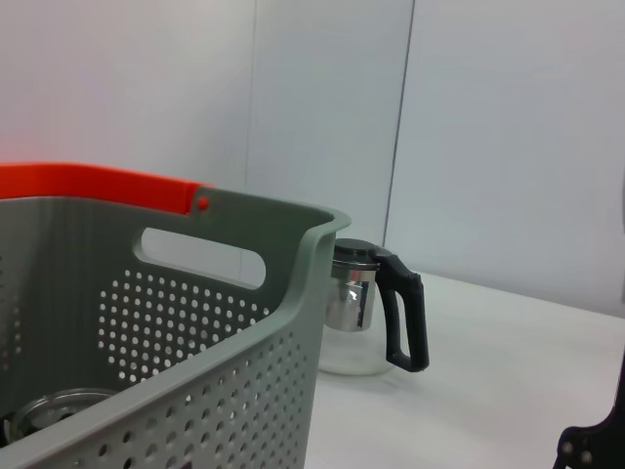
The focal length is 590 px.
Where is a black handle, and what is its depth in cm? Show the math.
Pixel: (394, 277)
Edges: (395, 255), (411, 371)
Apparent size = √((411 - 395)² + (371 - 255)²) = 117 px
Real size ≈ 10.9 cm
Depth = focal length × real size / apparent size = 590 × 10.9 / 117 = 55.0 cm
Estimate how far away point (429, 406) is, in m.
0.54
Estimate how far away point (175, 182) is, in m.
0.42
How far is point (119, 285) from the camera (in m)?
0.45
